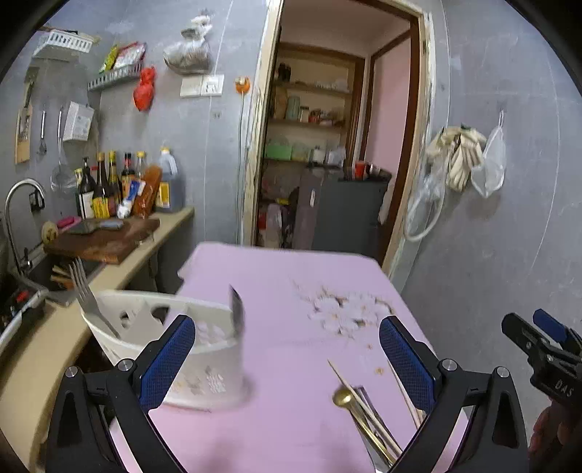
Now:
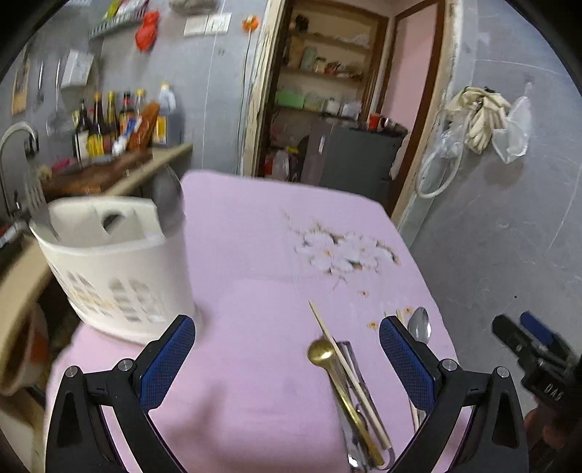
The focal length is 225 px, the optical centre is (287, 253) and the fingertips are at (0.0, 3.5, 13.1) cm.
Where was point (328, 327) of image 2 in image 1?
[345, 377]
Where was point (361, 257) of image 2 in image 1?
[363, 315]
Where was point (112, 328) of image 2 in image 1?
[177, 400]
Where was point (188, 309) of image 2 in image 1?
[237, 383]
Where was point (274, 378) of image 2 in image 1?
[312, 422]
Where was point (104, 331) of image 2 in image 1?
[172, 403]
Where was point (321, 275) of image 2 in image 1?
[333, 336]
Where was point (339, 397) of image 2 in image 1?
[361, 427]
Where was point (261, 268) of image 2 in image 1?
[284, 336]
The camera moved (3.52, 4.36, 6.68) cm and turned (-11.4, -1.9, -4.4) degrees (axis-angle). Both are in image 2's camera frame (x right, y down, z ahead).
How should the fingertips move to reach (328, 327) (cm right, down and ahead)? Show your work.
Match in image 1: (345, 377)
Lens distortion: too large to triangulate
Depth by eye ≈ 24.2 cm
Right of the camera ≈ 4.7 cm
Down from the camera ≈ 8.4 cm
Offset = (right, down, depth) - fingertips = (4.7, 8.4, 24.2) - (0.0, 3.5, 13.1) = (4.7, 4.9, 11.1) cm
Between the fingers? no
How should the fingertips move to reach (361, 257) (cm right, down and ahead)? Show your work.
Match in image 1: (363, 315)
Lens distortion: too large to triangulate
Depth by eye ≈ 36.0 cm
Right of the camera ≈ 12.3 cm
Down from the camera ≈ 0.7 cm
Offset = (right, down, depth) - fingertips = (12.3, 0.7, 36.0) - (0.0, 3.5, 13.1) = (12.3, -2.8, 22.9) cm
Between the fingers? no
